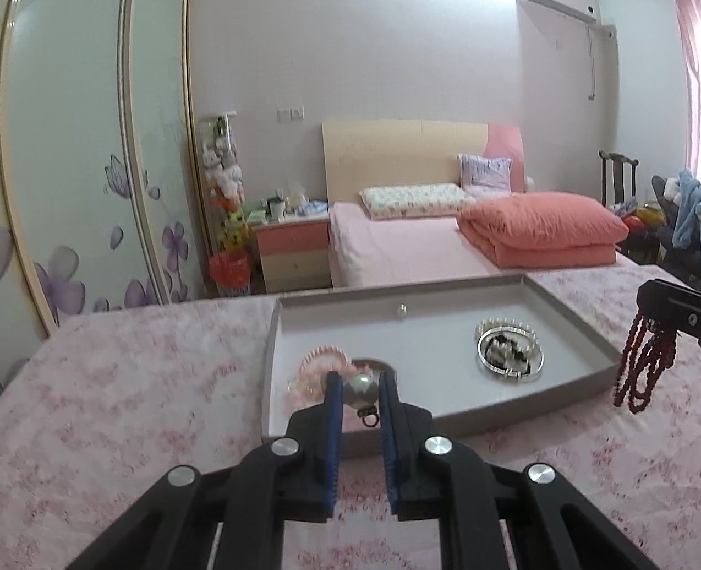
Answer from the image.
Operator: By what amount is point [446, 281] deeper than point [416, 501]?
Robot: 13.4 inches
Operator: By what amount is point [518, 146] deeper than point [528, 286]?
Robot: 68.7 inches
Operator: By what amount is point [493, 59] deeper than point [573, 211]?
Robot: 29.7 inches
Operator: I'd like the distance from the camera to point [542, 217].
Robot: 45.9 inches
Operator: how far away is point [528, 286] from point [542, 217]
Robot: 38.1 inches
